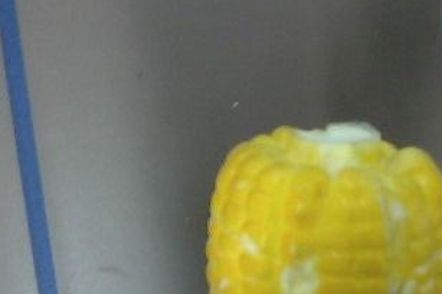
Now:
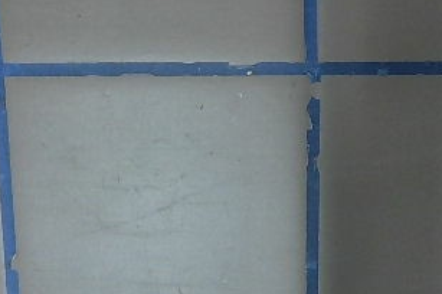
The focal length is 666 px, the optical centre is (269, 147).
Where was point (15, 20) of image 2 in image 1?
out of view
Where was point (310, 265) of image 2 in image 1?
out of view
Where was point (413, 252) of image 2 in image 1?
out of view
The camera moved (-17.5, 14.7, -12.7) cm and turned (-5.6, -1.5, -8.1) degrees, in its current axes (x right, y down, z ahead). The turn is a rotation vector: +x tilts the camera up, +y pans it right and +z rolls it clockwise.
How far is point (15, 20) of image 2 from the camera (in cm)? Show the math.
Match in image 1: out of view, so can't triangulate
Depth by eye ≈ 50.1 cm
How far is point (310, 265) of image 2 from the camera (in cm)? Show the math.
Match in image 1: out of view, so can't triangulate
Depth by eye ≈ 53.5 cm
